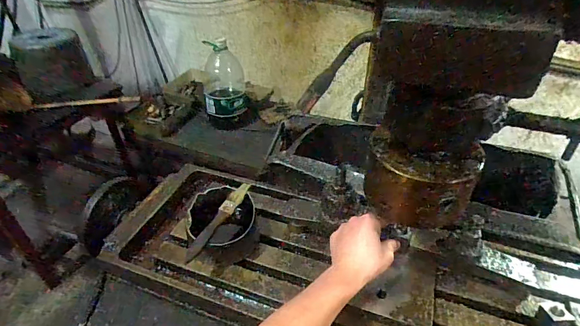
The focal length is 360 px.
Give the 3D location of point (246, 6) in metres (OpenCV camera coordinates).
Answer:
(-0.212, -0.767, 1.739)

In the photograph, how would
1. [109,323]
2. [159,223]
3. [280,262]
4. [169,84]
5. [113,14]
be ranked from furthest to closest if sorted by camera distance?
[113,14] → [169,84] → [159,223] → [280,262] → [109,323]

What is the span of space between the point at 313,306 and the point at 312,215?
21.1 cm

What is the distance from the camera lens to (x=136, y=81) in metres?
2.188

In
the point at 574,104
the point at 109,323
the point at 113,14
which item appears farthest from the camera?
the point at 113,14

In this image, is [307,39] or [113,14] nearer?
[307,39]

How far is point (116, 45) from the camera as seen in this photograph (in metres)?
2.143

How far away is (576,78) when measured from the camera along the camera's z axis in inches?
51.88

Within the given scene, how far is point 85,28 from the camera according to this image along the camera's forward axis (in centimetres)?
203.7

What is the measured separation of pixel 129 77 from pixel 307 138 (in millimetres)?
1801

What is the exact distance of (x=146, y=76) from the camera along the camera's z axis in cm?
218.3

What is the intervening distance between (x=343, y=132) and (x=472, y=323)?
1.328 ft

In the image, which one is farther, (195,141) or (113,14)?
(113,14)

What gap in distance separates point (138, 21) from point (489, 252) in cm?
229.0

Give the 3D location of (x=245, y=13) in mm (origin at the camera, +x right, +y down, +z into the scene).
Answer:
(-222, -741, 1758)

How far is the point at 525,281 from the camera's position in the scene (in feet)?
1.501

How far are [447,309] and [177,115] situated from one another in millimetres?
1563

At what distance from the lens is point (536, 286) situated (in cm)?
45.4

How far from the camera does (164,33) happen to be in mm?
2223

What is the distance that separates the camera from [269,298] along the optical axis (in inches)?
19.34

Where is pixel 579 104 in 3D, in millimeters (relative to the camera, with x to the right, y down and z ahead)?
(1107, -225, 1360)

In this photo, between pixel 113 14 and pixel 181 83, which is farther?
pixel 113 14

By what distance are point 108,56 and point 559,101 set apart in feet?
7.585
